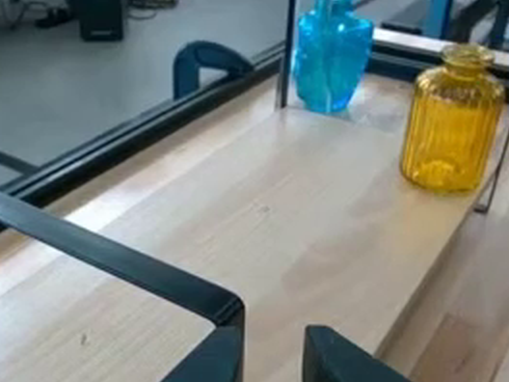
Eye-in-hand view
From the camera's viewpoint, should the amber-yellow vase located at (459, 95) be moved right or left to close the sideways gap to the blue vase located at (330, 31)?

left

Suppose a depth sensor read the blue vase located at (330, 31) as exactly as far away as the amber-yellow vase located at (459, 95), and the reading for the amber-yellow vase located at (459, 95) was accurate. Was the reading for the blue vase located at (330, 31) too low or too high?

too low

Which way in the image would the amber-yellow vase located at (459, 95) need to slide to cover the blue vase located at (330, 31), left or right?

left

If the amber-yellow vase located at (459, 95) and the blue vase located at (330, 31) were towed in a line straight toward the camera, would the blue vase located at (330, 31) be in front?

no

